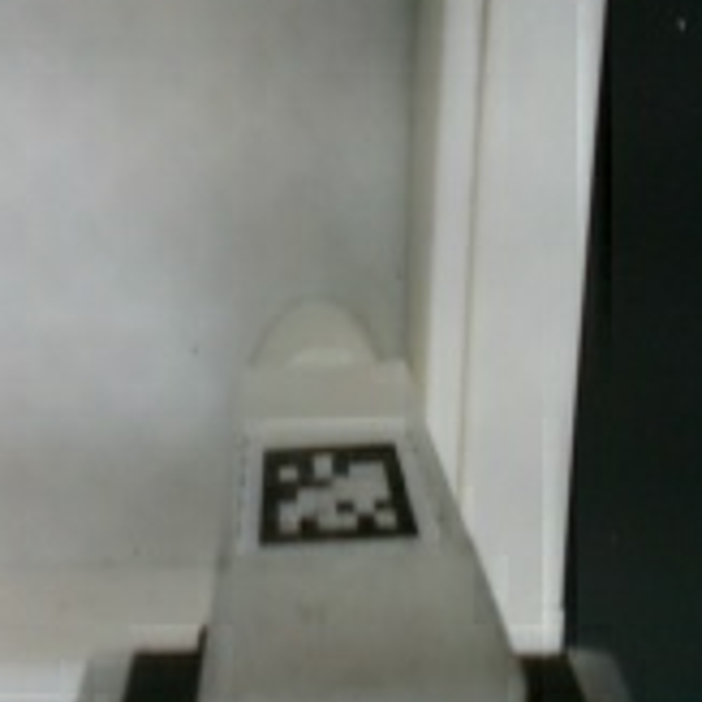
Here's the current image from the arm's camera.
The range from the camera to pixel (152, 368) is 15cm.
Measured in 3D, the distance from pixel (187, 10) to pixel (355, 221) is 4cm.
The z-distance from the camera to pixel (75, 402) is 15cm.
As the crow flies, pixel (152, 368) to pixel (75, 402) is 2cm.
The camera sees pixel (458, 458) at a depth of 13cm.
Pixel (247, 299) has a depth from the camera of 15cm.
